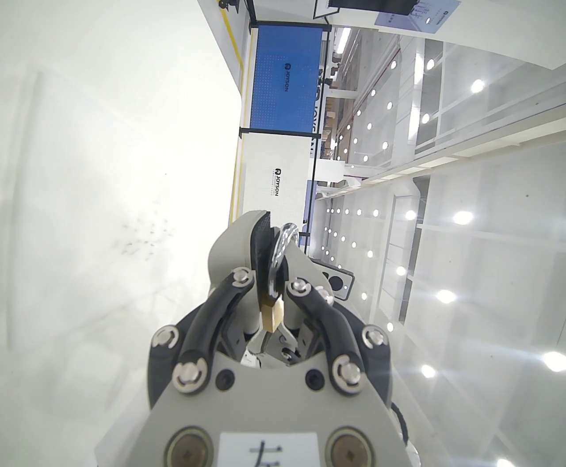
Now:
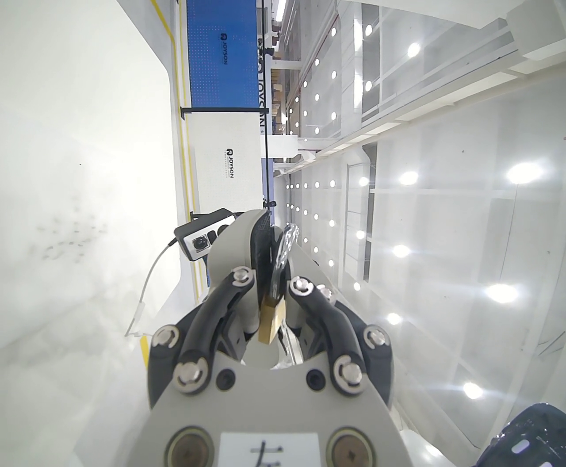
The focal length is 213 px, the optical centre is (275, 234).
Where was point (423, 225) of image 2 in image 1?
[475, 271]
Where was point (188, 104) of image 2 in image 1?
[247, 125]
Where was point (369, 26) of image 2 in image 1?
[431, 61]
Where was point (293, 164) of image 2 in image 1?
[337, 189]
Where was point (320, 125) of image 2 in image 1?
[369, 154]
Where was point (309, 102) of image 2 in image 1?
[360, 130]
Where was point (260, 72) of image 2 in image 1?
[316, 100]
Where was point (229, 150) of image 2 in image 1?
[277, 170]
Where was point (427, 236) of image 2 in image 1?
[478, 284]
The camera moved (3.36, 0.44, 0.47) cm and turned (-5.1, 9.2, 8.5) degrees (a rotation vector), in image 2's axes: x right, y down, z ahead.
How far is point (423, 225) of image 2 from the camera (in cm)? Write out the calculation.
Same point in image 1: (475, 271)
Lens distortion: too large to triangulate
Depth by eye ≈ 401.1 cm
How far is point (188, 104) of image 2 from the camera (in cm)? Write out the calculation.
Same point in image 1: (247, 125)
Lens distortion: small
With the camera's turn undone = (247, 125) rotated by (5.1, -9.2, -8.5) degrees = (190, 103)
Shift in x = 190 − 188 = 2 px, too small to triangulate
Depth by eye ≈ 277.7 cm
